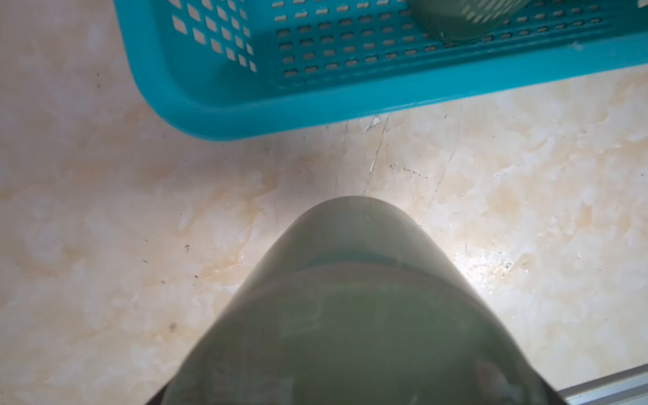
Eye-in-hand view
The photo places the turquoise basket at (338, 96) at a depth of 12.3 cm.
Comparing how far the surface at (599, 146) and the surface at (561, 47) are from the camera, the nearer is the surface at (561, 47).
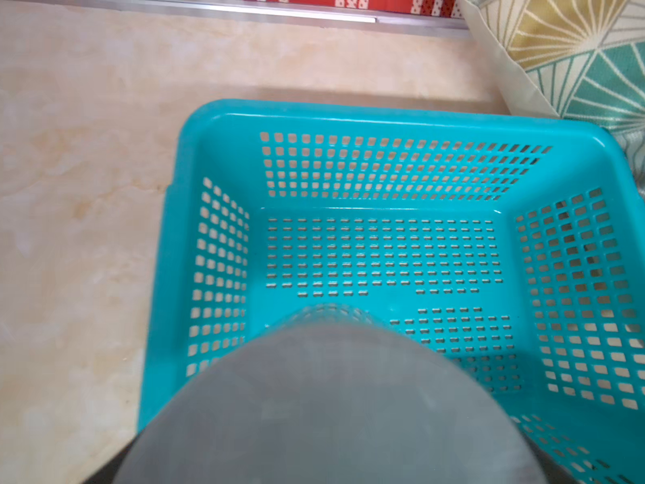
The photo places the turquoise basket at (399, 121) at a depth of 20.2 cm.
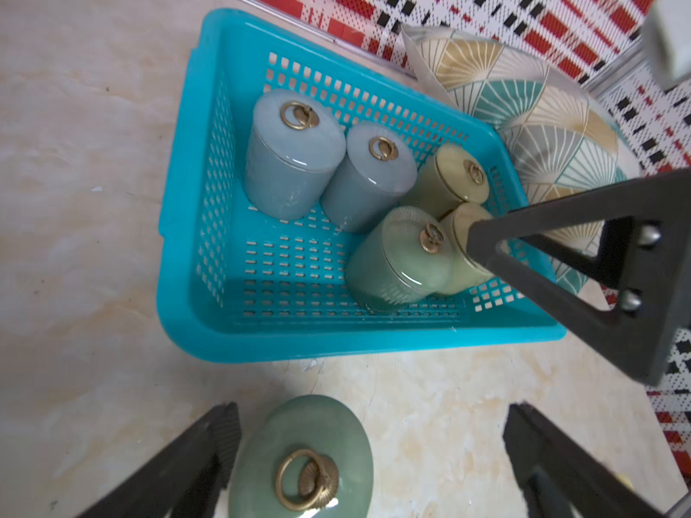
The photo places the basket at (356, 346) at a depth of 17.7 cm.
